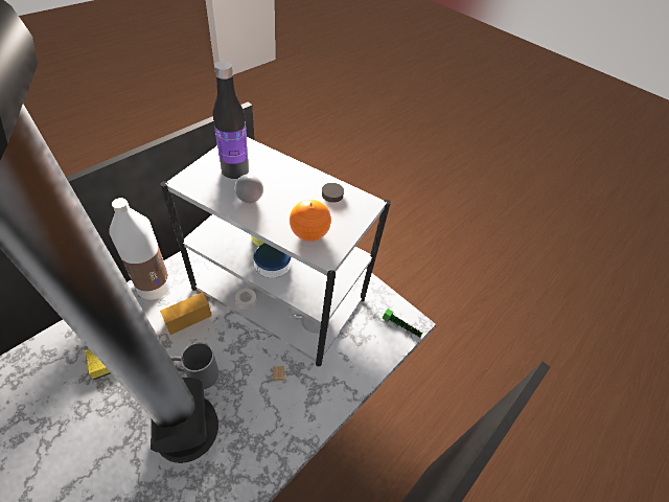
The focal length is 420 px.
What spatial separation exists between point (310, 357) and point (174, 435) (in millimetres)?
366

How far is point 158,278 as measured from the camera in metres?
1.06

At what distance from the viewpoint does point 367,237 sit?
8.185ft

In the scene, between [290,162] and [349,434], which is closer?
[290,162]

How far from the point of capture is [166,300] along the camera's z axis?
1.11 metres

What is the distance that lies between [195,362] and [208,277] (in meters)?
0.25

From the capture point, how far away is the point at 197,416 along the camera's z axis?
804mm

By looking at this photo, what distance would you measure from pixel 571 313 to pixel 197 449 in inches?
83.54

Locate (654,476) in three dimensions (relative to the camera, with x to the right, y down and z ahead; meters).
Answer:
(1.359, 0.956, 1.770)

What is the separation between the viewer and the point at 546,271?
2.45 metres

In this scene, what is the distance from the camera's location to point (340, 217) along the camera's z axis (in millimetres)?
840

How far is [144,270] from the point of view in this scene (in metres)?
1.01

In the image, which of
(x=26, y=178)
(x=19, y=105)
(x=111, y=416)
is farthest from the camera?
(x=111, y=416)

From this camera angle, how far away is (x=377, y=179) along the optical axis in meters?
2.85

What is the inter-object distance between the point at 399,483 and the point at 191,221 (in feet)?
4.24

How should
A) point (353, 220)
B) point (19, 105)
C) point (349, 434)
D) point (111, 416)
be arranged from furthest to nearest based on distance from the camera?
1. point (349, 434)
2. point (111, 416)
3. point (353, 220)
4. point (19, 105)

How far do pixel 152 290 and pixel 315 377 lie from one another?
0.47 m

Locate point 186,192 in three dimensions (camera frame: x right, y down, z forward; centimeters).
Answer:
(-29.9, -11.7, 84.4)

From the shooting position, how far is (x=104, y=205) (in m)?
1.07

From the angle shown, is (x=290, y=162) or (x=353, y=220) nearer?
(x=353, y=220)

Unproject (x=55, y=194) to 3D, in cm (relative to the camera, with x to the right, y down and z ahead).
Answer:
(-24.2, -5.0, 36.3)

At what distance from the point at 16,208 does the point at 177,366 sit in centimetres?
69.8

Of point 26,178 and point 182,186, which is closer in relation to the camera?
point 26,178
